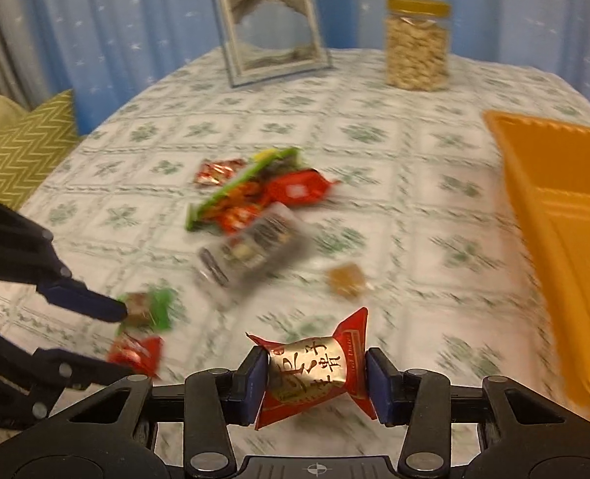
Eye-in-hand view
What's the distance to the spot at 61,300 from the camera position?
17.1 cm.
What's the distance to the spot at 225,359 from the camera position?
19.9 cm.
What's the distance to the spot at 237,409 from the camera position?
8.8 cm.
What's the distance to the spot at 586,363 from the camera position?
10.3 cm.
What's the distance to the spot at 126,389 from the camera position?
7.9 cm.
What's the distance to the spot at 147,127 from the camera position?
47.3 cm.
